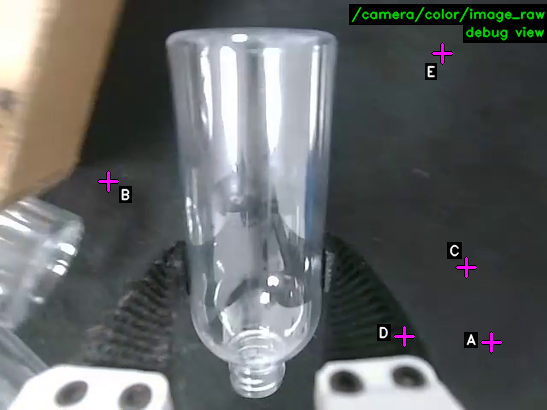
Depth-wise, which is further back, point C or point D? Point C.
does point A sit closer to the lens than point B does No.
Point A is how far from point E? 0.128m.
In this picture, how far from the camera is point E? 0.130m.
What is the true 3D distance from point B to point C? 0.145m.
